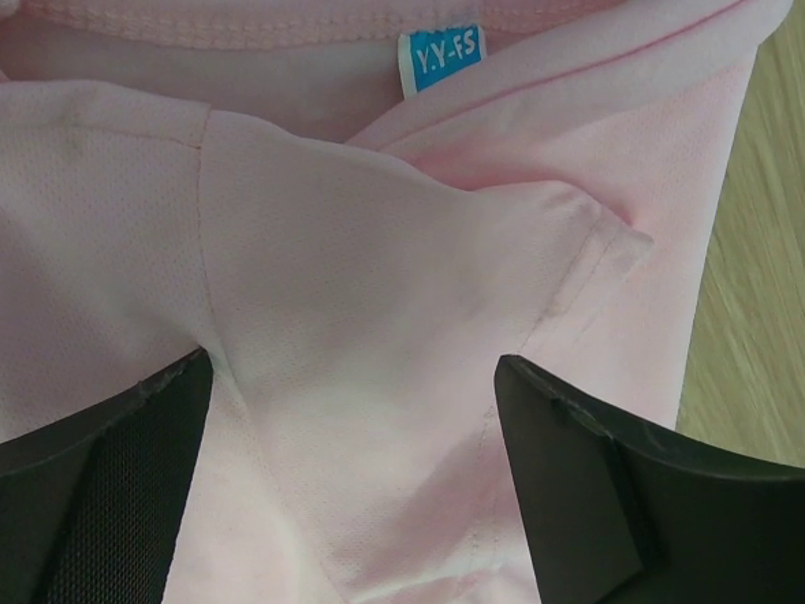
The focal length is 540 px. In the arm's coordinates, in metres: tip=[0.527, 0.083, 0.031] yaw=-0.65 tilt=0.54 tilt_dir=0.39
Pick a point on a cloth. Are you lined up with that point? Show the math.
Cloth: pixel (340, 308)
Spot straight below the gripper: (351, 354)
Error right in the picture ≈ -0.002 m
Error up in the picture ≈ 0.015 m
Picture right, in the arm's axes = (cos(yaw), sin(yaw)) = (cos(-0.65), sin(-0.65)) = (0.796, -0.605)
Picture up, in the arm's axes = (-sin(yaw), cos(yaw)) = (0.605, 0.796)
Move = error right × picture right + error up × picture up = -0.002 × (0.796, -0.605) + 0.015 × (0.605, 0.796) = (0.007, 0.013) m
Target = tip + move = (0.527, 0.083) + (0.007, 0.013) = (0.534, 0.096) m
Length of the move = √(0.007² + 0.013²) = 0.015 m
Lined up (within 0.02 m)? 0.015 < 0.02, so yes
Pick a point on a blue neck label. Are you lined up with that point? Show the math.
Blue neck label: pixel (423, 62)
Spot straight below the gripper: (351, 354)
Error right in the picture ≈ 0.020 m
Error up in the picture ≈ 0.077 m
Picture right, in the arm's axes = (cos(yaw), sin(yaw)) = (cos(-0.65), sin(-0.65)) = (0.796, -0.605)
Picture up, in the arm's axes = (-sin(yaw), cos(yaw)) = (0.605, 0.796)
Move = error right × picture right + error up × picture up = 0.020 × (0.796, -0.605) + 0.077 × (0.605, 0.796) = (0.063, 0.049) m
Target = tip + move = (0.527, 0.083) + (0.063, 0.049) = (0.590, 0.132) m
Length of the move = √(0.063² + 0.049²) = 0.080 m
Lined up (within 0.02 m)? 0.080 ≥ 0.02, so no
